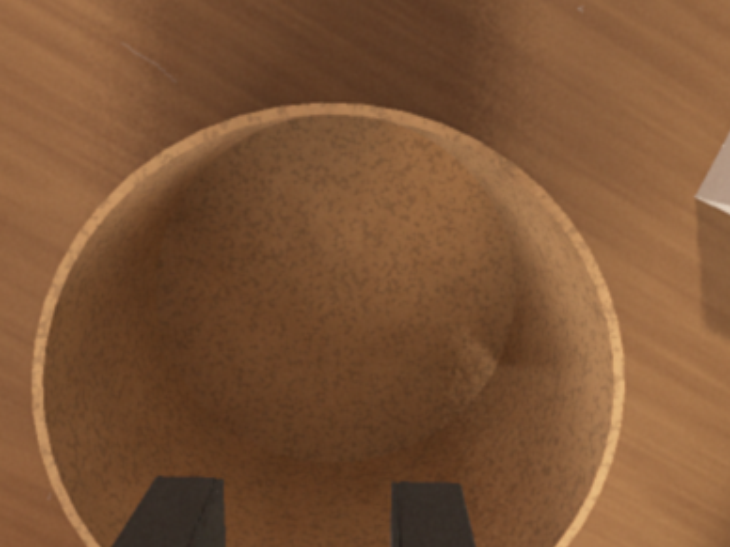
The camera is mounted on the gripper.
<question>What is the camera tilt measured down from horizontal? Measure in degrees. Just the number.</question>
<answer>77</answer>
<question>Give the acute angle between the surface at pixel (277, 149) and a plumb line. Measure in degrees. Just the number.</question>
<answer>90</answer>
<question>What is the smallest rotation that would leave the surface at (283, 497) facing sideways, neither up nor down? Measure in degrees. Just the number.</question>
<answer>1</answer>
